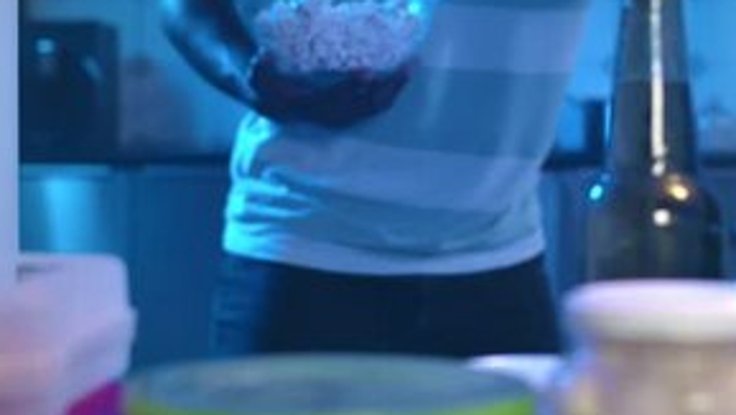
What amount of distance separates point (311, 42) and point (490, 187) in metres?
0.28

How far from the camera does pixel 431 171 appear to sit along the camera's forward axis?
1.50 metres

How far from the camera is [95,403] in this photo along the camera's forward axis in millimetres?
697

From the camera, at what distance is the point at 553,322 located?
154 centimetres

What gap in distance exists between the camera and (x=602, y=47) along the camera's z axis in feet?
10.4

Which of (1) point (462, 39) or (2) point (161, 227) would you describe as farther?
(2) point (161, 227)

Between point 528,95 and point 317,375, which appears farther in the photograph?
point 528,95

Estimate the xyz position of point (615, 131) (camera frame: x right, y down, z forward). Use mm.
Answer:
(115, -36, 753)

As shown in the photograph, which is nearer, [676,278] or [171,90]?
[676,278]

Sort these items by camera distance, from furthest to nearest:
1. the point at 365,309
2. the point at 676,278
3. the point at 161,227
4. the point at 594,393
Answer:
1. the point at 161,227
2. the point at 365,309
3. the point at 676,278
4. the point at 594,393

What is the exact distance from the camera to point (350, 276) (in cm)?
148

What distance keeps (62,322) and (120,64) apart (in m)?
2.73

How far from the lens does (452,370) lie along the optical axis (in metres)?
0.58

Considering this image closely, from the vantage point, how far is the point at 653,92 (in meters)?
0.74

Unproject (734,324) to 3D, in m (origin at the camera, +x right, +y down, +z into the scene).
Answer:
(0.11, 0.04, 0.49)

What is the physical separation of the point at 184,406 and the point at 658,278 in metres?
0.29

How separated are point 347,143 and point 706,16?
6.20 feet

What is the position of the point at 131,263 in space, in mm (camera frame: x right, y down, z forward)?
(-433, 103, 3008)

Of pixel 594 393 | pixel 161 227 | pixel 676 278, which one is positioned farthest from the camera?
pixel 161 227

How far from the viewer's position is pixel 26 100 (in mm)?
3132

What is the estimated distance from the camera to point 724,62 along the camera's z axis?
3.22 m

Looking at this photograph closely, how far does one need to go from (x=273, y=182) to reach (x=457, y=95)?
190 millimetres
